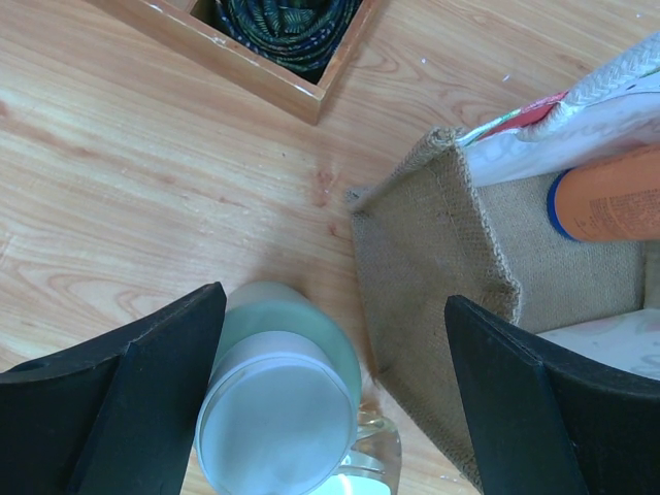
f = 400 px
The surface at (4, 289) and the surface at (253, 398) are 232 millimetres apart.
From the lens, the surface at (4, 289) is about 250 millimetres away.
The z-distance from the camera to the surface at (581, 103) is 135 millimetres.
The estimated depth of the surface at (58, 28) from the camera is 257 millimetres.
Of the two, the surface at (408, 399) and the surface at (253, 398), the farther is the surface at (408, 399).
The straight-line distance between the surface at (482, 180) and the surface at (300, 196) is 124 millimetres.
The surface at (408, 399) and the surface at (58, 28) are 316 millimetres apart.
